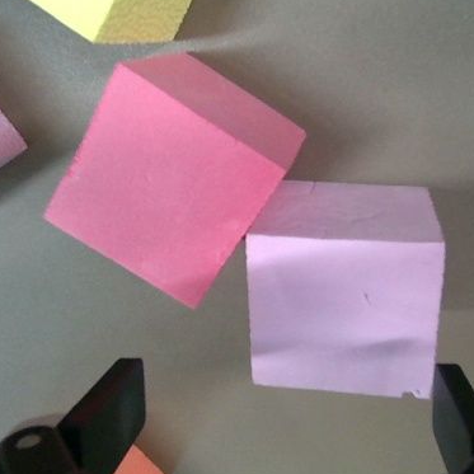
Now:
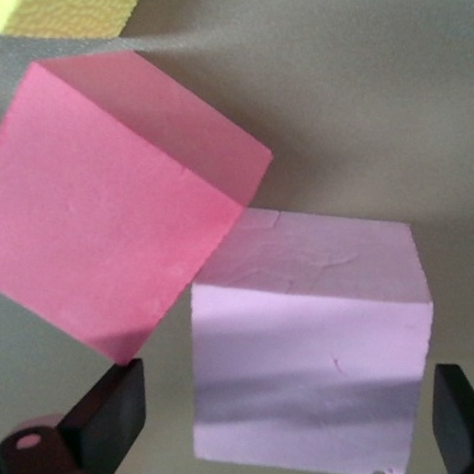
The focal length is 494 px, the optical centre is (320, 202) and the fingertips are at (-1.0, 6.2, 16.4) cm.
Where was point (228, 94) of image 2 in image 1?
[265, 83]
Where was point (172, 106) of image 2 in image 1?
[221, 94]
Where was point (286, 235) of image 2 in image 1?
[321, 199]
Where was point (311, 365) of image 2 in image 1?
[346, 299]
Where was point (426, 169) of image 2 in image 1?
[440, 139]
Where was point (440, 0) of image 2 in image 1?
out of view
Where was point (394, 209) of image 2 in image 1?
[413, 175]
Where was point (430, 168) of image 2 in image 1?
[443, 137]
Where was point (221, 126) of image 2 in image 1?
[262, 110]
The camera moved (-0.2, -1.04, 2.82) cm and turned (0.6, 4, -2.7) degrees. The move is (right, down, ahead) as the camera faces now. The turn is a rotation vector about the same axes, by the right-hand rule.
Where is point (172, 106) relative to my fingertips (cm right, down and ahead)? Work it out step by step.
Same point in image 1: (221, 94)
Lens distortion: small
Without the rotation = (221, 94) rotated by (-0.6, -4, 2.7) degrees = (190, 92)
Shift in x = 190 - 172 = 18 px
Pixels from centre = 190 - 320 = -130 px
Depth = (focal length * move right - pixels from centre * move ahead) / shift = (494 * (-0.2) - (-130) * 2.82) / 18 = (-98.8 - (-366.6)) / 18 = 267.8 / 18 = 14.9 cm
Right of the camera = (x - centre x) * depth / focal length = (172 - 320) * 14.9 / 494 = -4.5 cm
Down from the camera = (y - centre y) * depth / focal length = (106 - 202) * 14.9 / 494 = -2.9 cm
Offset = (right, down, depth) - fingertips = (-4.5, -2.9, 14.9) - (-1.0, 6.2, 16.4) = (-3.5, -9.1, -1.5) cm
Between the fingers? no
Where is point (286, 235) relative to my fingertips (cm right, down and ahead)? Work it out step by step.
Same point in image 1: (321, 199)
Lens distortion: small
Without the rotation = (321, 199) rotated by (-0.6, -4, 2.7) degrees = (286, 203)
Shift in y = 203 - 235 = -32 px
Pixels from centre = 203 - 202 = 1 px
Depth = (focal length * move down - pixels from centre * move ahead) / shift = (494 * (-1.04) - 1 * 2.82) / (-32) = (-513.76 - 2.82) / (-32) = -516.58 / (-32) = 16.1 cm
Right of the camera = (x - centre x) * depth / focal length = (286 - 320) * 16.1 / 494 = -1.1 cm
Down from the camera = (y - centre y) * depth / focal length = (235 - 202) * 16.1 / 494 = 1.1 cm
Offset = (right, down, depth) - fingertips = (-1.1, 1.1, 16.1) - (-1.0, 6.2, 16.4) = (-0.1, -5.1, -0.3) cm
Between the fingers? no
